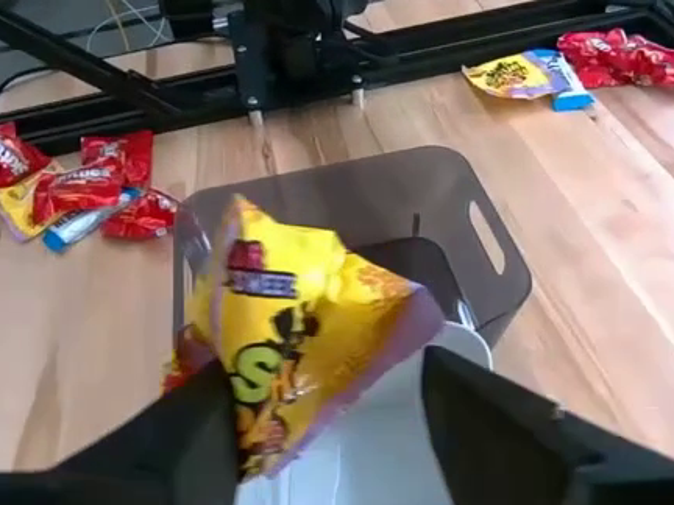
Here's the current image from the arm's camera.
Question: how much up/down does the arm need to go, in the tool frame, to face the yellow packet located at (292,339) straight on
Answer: Should be 1.4 centimetres up.

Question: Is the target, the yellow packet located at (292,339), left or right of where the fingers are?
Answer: Left, that's it.

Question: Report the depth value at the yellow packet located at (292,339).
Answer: Depth: 9.1 centimetres.

